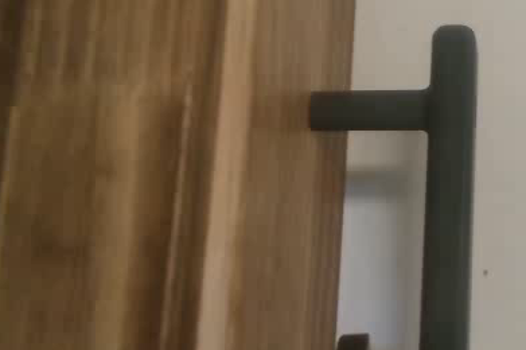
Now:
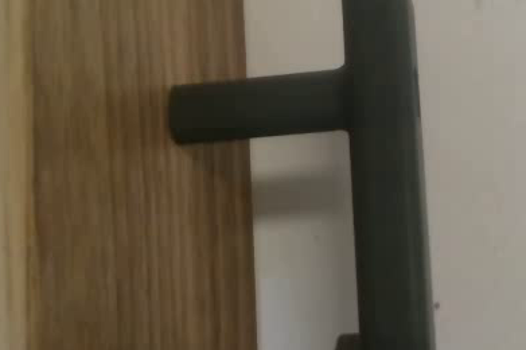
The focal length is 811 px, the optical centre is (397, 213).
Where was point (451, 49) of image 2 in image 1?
[511, 87]
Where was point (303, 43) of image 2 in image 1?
[400, 74]
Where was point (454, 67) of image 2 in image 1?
[511, 101]
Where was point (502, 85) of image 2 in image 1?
out of view
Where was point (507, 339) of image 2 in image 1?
out of view
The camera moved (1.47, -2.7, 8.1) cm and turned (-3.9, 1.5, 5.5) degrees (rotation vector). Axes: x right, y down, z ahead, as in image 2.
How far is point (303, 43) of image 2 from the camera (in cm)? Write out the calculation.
Match in image 1: (400, 74)
Lens distortion: small
Without the rotation = (400, 74) rotated by (3.9, -1.5, -5.5) degrees = (362, 18)
Disparity in x = 362 − 303 = 59 px
Pixels from centre = 362 − 397 = -35 px
Depth = (focal length × move right − pixels from centre × move ahead) / disparity = (811 × 1.47 − (-35) × 8.1) / 59 = (1192.17 − (-283.5)) / 59 = 1475.67 / 59 = 25.0 cm
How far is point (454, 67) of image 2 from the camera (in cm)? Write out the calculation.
Match in image 1: (511, 101)
Lens distortion: small
Without the rotation = (511, 101) rotated by (3.9, -1.5, -5.5) degrees = (477, 35)
Disparity in y = 35 − 67 = -32 px
Pixels from centre = 35 − 213 = -178 px
Depth = (focal length × move down − pixels from centre × move ahead) / disparity = (811 × (-2.7) − (-178) × 8.1) / (-32) = (-2189.7 − (-1441.8)) / (-32) = -747.9 / (-32) = 23.4 cm
